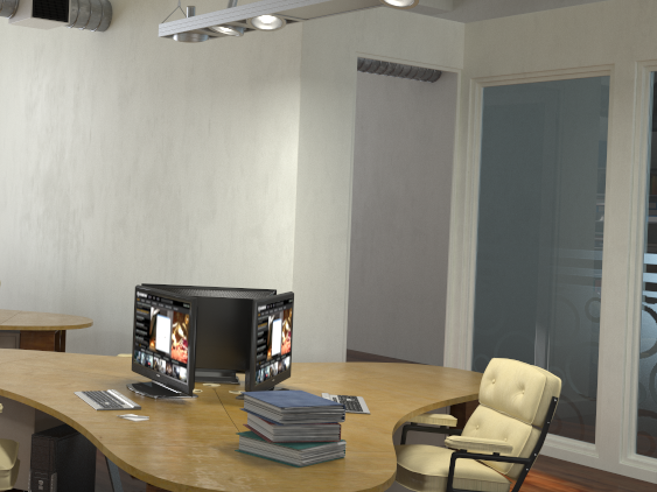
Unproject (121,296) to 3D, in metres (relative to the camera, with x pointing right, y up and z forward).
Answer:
(-1.92, -0.48, 9.51)

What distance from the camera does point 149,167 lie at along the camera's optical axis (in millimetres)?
9193

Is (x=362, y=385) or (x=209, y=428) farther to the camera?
(x=362, y=385)

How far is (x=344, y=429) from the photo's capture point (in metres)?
4.98

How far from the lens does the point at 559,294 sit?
27.3 feet

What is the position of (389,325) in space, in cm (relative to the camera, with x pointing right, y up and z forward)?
(74, -101, 1351)

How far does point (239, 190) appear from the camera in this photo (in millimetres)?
8224

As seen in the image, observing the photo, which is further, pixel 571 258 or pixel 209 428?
pixel 571 258

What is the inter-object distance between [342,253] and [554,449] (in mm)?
2156

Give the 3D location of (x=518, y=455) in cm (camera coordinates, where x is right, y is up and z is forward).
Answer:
(92, -103, 538)

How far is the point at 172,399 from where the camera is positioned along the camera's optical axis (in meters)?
5.43

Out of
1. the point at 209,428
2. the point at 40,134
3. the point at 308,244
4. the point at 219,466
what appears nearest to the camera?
the point at 219,466

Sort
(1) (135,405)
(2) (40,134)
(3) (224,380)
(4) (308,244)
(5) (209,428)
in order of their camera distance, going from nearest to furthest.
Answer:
(5) (209,428) < (1) (135,405) < (3) (224,380) < (4) (308,244) < (2) (40,134)

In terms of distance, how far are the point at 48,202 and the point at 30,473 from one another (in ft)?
17.4

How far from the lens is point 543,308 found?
8425 millimetres

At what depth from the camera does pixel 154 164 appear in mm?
9138

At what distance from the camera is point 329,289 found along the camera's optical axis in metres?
8.01

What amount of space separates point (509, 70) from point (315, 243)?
217cm

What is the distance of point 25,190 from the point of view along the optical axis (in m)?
11.0

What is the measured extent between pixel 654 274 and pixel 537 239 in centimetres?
99

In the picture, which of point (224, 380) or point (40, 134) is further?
point (40, 134)

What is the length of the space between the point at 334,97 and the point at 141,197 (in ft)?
7.53

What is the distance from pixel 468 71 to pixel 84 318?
12.9ft
